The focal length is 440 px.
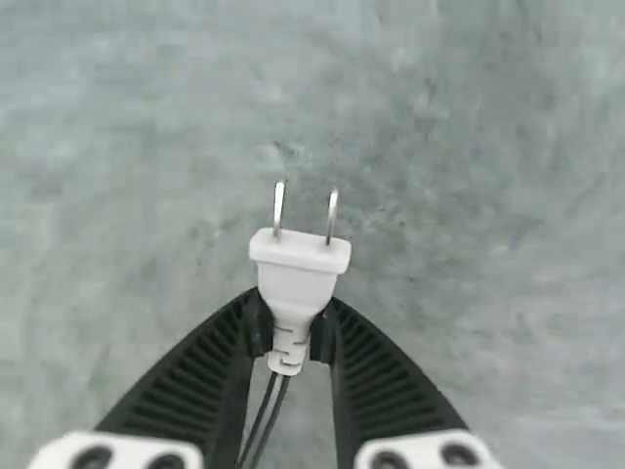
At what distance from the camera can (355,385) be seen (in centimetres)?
9.5

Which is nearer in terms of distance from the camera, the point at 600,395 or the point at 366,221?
the point at 366,221

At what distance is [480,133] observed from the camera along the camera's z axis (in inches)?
5.53

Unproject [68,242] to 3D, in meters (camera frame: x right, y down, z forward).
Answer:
(-0.077, 0.002, 0.135)

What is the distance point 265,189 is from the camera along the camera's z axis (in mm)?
138

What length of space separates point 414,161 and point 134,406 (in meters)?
0.103

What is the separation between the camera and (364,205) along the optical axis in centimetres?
14.2

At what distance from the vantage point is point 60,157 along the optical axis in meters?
0.130

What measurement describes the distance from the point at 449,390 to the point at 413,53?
117 mm

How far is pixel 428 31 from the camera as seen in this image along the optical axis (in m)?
0.131

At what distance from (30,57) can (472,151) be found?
133 mm

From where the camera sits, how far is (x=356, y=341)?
0.352 feet

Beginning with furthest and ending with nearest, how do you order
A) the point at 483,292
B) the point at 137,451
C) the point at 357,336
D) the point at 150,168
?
the point at 483,292 > the point at 150,168 > the point at 357,336 > the point at 137,451

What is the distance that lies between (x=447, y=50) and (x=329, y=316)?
0.087m

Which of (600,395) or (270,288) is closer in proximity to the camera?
(270,288)

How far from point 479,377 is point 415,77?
108mm

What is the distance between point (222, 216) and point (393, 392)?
7.6 centimetres

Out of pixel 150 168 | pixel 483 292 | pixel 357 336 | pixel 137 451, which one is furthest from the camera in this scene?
pixel 483 292

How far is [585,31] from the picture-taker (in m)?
0.136

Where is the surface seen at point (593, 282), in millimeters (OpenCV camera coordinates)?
(97, 17, 157)

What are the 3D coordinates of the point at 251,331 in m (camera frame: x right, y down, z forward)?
(-0.018, 0.025, 0.112)

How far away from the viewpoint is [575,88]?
0.459 ft
